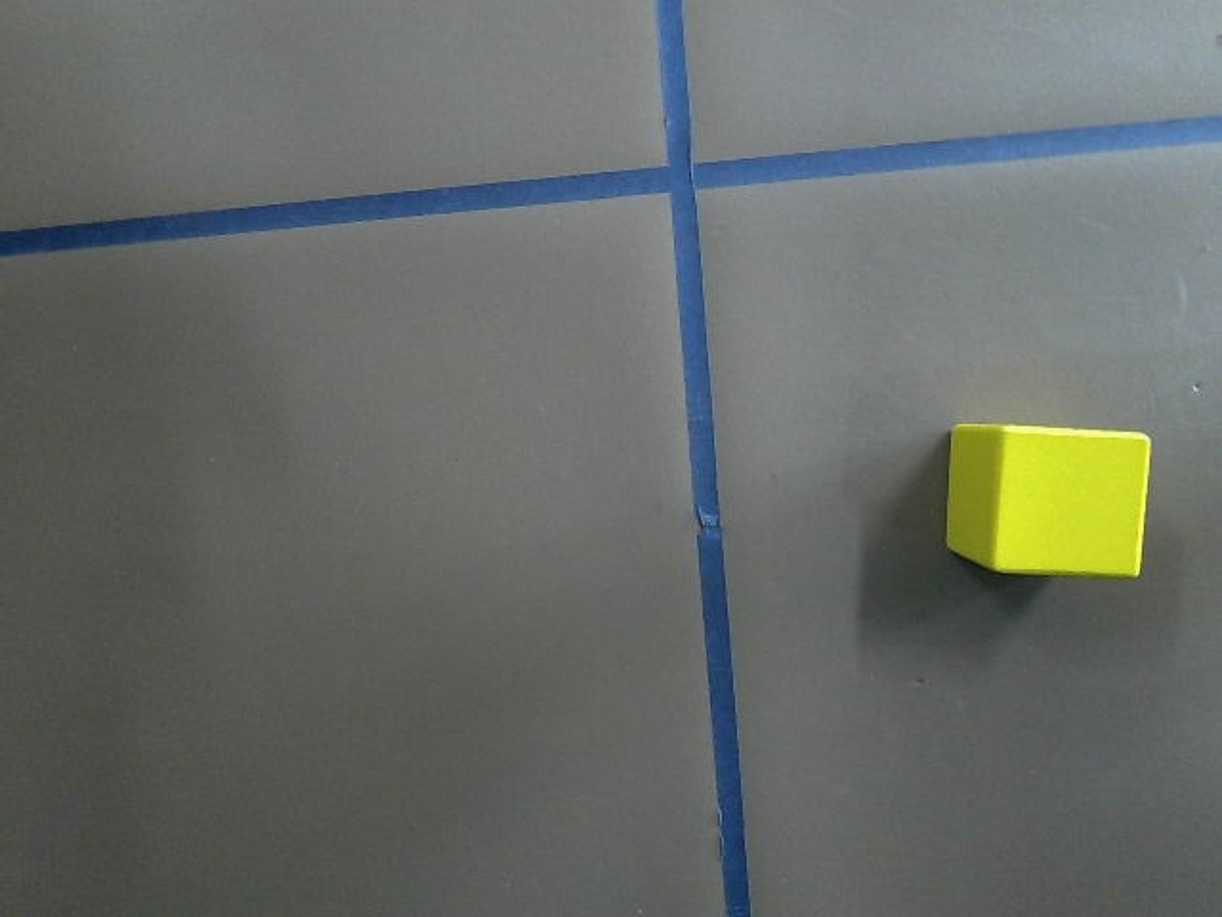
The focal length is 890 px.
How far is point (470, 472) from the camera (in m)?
0.352
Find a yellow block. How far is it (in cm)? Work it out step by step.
Pixel: (1045, 501)
Endpoints: (1043, 574), (1051, 429)
Size in pixels = √((1051 − 1043)² + (574 − 429)²) = 145 px
Actual size ≈ 4.8 cm
Depth = focal length × actual size / size in pixels = 890 × 4.8 / 145 = 29.5 cm
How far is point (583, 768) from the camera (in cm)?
35.6
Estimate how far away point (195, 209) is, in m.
0.352
